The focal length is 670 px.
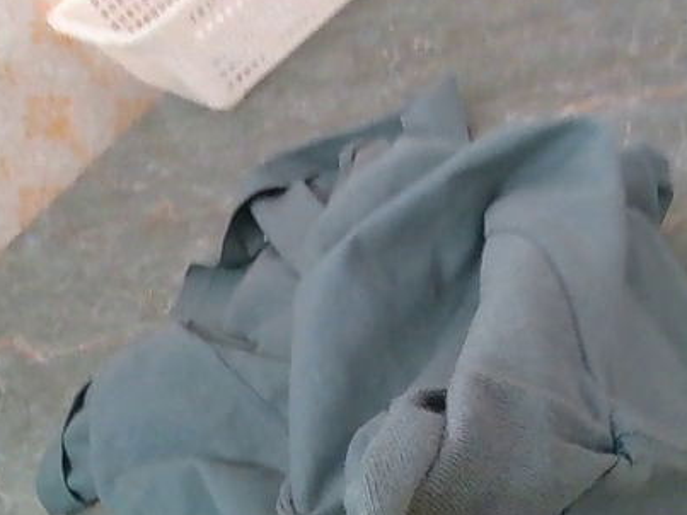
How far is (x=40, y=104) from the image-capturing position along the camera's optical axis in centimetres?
71.5

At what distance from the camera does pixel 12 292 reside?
1.880 feet

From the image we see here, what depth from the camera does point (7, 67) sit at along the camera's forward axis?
68.9 centimetres

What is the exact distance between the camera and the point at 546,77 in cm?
43.5

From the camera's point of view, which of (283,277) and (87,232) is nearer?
(283,277)

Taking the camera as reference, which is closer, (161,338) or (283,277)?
(161,338)

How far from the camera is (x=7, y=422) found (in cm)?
45.5

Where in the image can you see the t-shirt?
(510, 283)

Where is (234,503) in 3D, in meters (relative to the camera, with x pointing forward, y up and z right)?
(0.273, -0.103, -0.045)

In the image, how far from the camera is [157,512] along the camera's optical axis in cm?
29.6

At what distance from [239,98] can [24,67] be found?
0.817 ft

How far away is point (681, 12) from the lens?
1.363 ft

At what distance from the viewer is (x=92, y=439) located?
1.084 feet

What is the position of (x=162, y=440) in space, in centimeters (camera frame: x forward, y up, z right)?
(31.3, -8.7, -8.5)

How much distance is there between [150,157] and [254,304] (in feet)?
0.973

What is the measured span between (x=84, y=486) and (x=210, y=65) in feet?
1.164

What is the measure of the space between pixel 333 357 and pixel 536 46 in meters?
0.312

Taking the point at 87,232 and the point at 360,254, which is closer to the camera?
the point at 360,254
